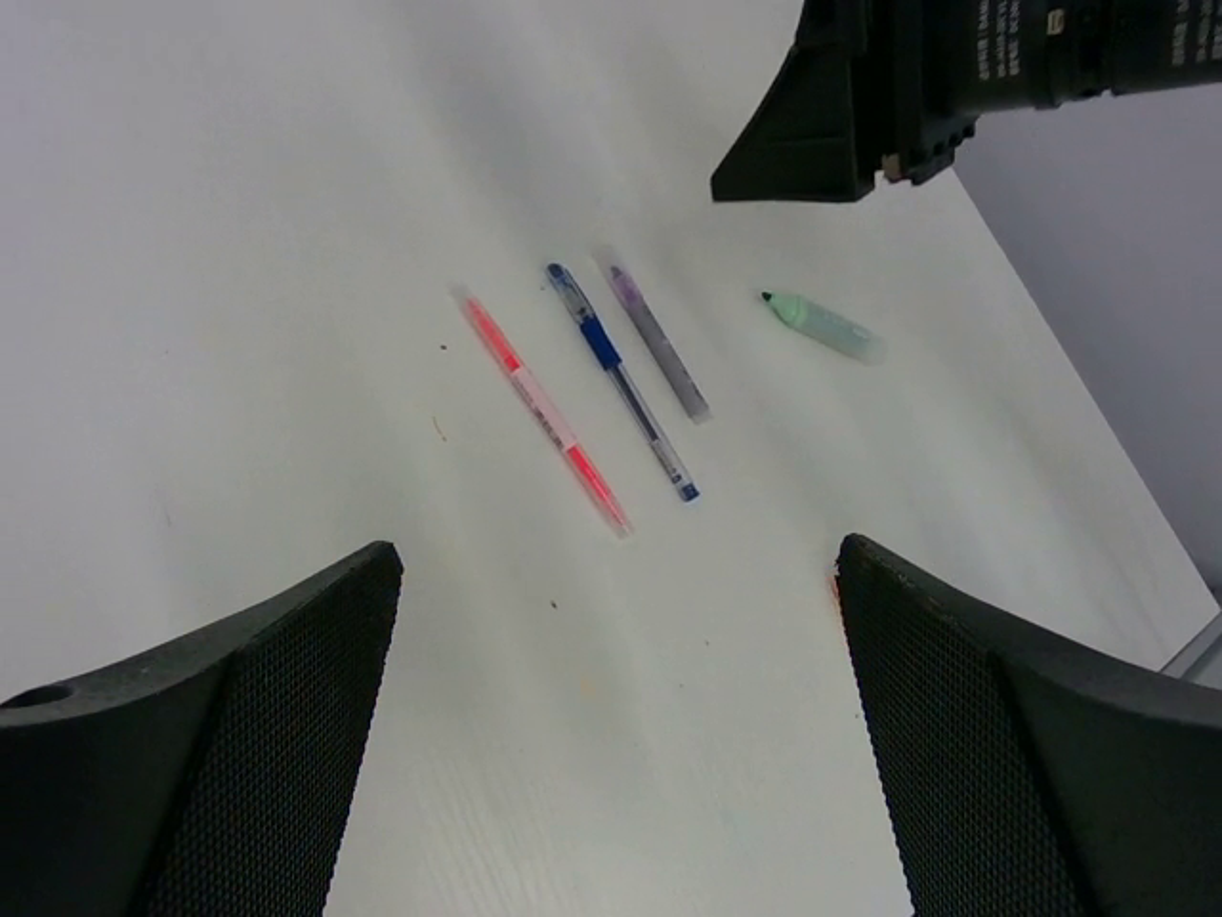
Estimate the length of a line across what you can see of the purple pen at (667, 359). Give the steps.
True span ≈ 12.0 cm
Endpoints: (601, 249), (703, 420)
Span in the image = √((703 − 601)² + (420 − 249)²) = 199 px
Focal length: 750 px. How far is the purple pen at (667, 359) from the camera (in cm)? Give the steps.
Distance = focal length × true span / span in the image = 750 × 12.0 / 199 = 45.2 cm
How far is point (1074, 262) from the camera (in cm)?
70.3
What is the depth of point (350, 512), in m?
0.316
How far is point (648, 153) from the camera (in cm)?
50.5
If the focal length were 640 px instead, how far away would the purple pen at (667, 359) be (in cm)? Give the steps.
Distance = focal length × true span / span in the image = 640 × 12.0 / 199 = 38.6 cm
